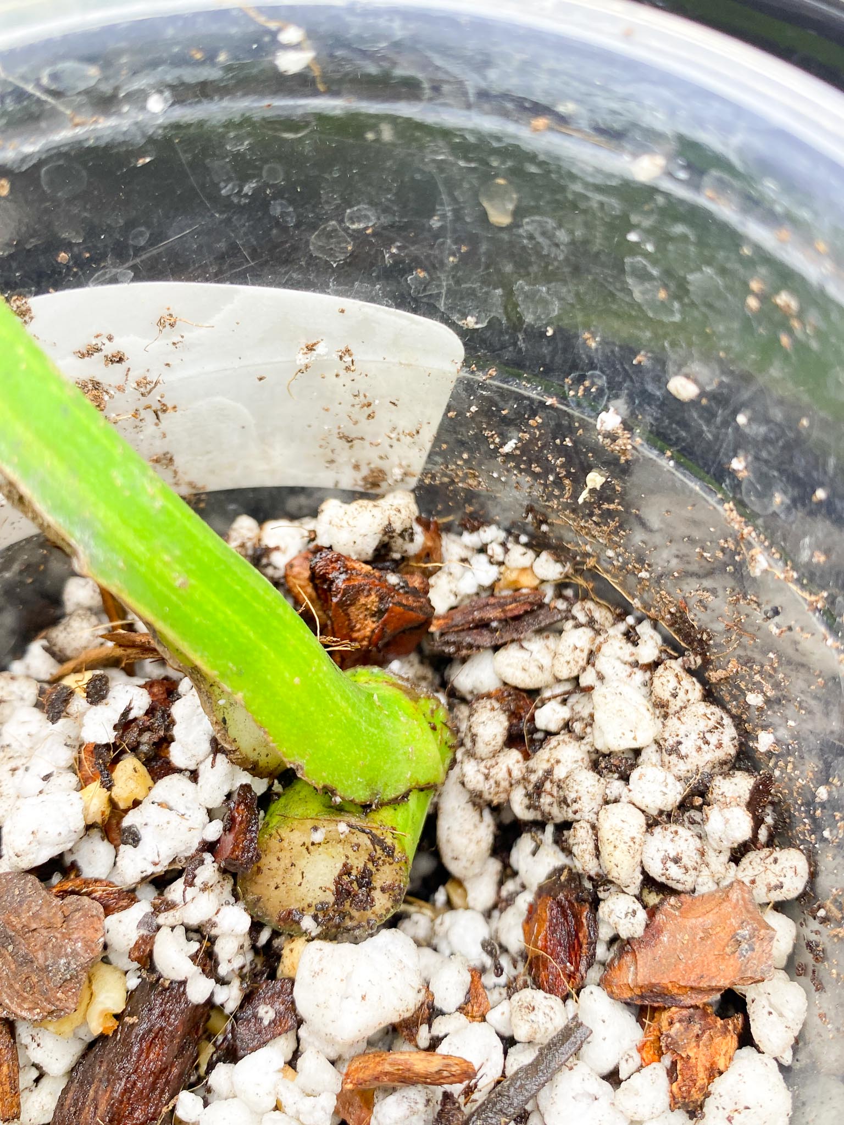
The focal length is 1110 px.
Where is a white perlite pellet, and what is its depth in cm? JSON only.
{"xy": [358, 987], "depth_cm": 11.1}
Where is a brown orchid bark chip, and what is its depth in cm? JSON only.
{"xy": [693, 950], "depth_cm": 11.3}
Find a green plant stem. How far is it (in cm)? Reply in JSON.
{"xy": [332, 862], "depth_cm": 11.3}
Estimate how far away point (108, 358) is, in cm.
12.1
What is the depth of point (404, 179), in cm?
11.7
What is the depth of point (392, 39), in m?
0.112
